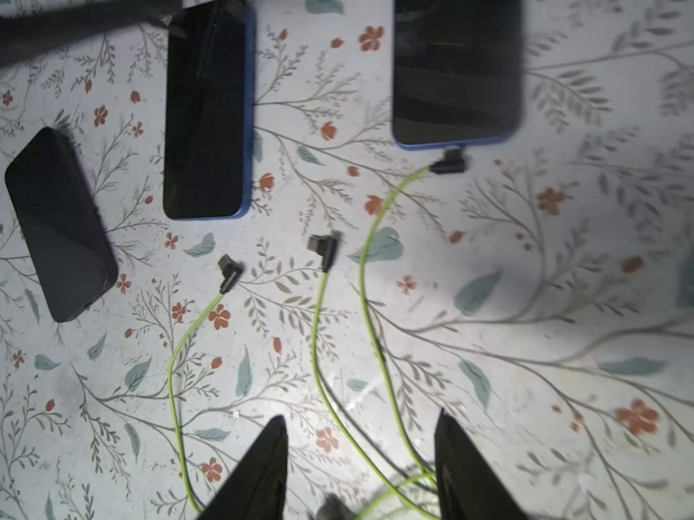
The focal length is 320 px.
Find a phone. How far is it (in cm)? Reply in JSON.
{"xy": [457, 32], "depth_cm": 18.1}
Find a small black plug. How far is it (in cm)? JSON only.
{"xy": [324, 244], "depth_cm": 19.8}
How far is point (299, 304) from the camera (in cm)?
20.6
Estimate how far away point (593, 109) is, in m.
0.167
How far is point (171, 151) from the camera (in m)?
0.234
